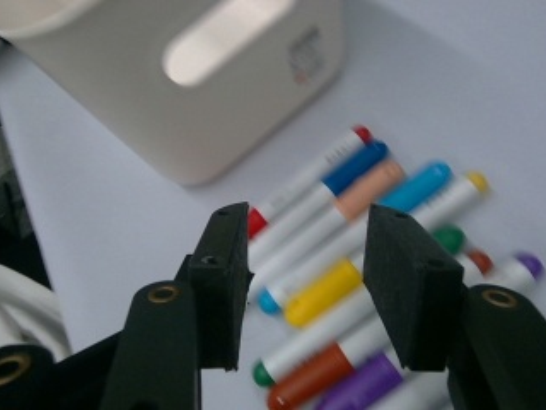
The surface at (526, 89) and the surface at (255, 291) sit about 210 millimetres from each other.
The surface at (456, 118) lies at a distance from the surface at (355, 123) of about 63 millimetres.
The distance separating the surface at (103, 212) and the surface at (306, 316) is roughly 181 millimetres.
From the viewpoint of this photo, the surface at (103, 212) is 285 millimetres away.
